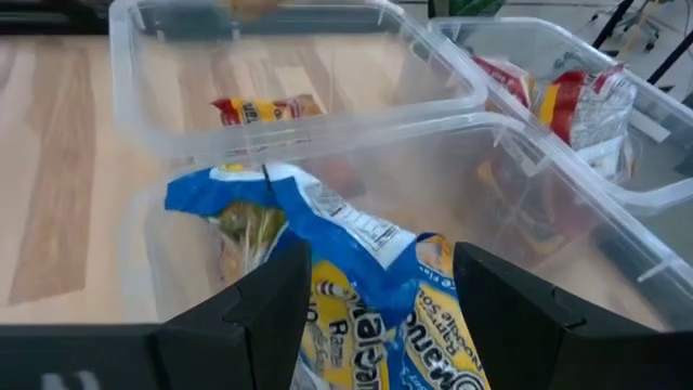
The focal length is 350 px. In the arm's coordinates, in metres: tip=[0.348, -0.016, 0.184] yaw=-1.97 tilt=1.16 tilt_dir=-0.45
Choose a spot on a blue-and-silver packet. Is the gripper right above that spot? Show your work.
Blue-and-silver packet: pixel (347, 249)
Going straight down, the gripper lands at: (369, 297)
Gap right in the picture ≈ -0.009 m
Gap up in the picture ≈ 0.016 m
Picture right, in the arm's axes = (cos(yaw), sin(yaw)) = (cos(-1.97), sin(-1.97)) = (-0.389, -0.921)
Picture up, in the arm's axes = (-sin(yaw), cos(yaw)) = (0.921, -0.389)
Move = gap right × picture right + gap up × picture up = -0.009 × (-0.389, -0.921) + 0.016 × (0.921, -0.389) = (0.018, 0.002) m
New position = tip + move = (0.348, -0.016) + (0.018, 0.002) = (0.366, -0.014) m
Length of the move = √(0.018² + 0.002²) = 0.018 m
Lined up (within 0.02 m)? 0.018 < 0.02, so yes
